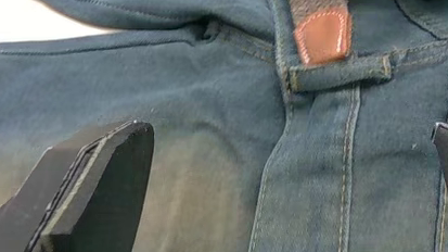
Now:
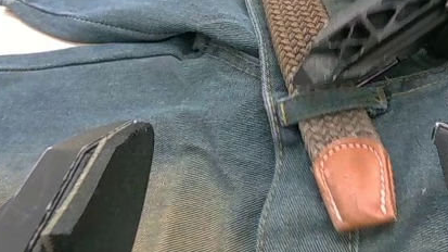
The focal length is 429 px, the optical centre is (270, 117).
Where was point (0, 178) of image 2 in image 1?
[20, 151]
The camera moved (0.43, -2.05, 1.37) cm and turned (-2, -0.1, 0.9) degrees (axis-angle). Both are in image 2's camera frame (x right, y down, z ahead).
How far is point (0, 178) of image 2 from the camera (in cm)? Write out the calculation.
Same point in image 1: (20, 151)
Lens distortion: small
Without the rotation = (20, 151) rotated by (2, 0.1, -0.9) degrees = (22, 140)
Shift in y = 140 − 178 = -38 px
Pixels from centre = 140 − 117 = 23 px
Depth = (focal length × move down − pixels from centre × move ahead) ÷ shift = (429 × (-2.05) − 23 × 1.37) ÷ (-38) = (-879.45 − 31.51) ÷ (-38) = -910.96 ÷ (-38) = 24.0 cm
